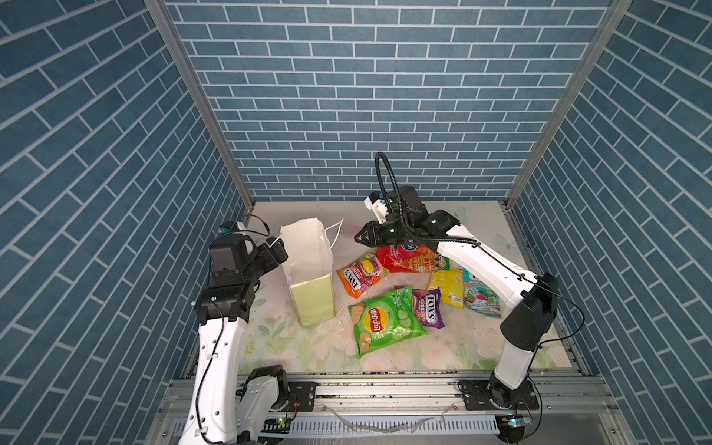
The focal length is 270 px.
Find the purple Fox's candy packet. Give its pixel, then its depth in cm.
(426, 302), 88.4 cm
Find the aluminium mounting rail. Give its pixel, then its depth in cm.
(367, 398), 76.6 cm
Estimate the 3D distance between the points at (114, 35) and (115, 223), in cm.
41.5
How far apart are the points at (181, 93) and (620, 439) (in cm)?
155.2
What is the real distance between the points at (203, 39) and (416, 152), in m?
0.761
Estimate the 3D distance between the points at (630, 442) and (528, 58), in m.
1.083
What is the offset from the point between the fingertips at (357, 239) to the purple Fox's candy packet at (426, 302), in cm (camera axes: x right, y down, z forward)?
21.8, 21.0, 10.7
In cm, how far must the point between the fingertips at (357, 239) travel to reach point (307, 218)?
17.1
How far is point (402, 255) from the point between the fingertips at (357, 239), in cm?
25.8
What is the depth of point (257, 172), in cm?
114.8
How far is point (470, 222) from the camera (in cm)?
117.6
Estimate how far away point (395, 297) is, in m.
0.863
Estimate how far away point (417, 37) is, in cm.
76.9
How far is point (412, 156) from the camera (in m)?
1.085
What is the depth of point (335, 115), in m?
0.954
